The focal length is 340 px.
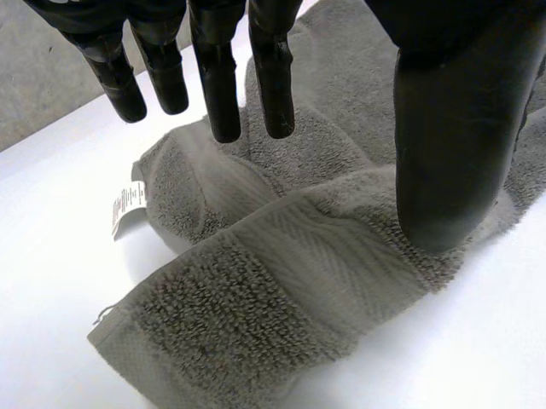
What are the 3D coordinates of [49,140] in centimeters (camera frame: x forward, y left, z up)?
(55.1, 37.1, 11.2)

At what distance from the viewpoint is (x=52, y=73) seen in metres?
0.572

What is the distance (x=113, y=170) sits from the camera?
0.426 meters

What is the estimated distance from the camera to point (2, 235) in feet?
1.300

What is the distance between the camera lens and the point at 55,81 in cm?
57.9

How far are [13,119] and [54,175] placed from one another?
203mm

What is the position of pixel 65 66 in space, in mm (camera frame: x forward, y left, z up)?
(579, 364, 246)

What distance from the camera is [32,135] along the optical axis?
58.5cm

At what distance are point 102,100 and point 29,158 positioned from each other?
0.531ft

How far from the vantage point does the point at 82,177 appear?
437mm

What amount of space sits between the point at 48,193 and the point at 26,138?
0.769ft

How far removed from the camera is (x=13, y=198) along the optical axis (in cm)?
45.0

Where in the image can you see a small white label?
(125, 204)

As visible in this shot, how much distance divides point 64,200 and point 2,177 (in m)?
0.185

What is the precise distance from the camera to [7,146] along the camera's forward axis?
1.890ft
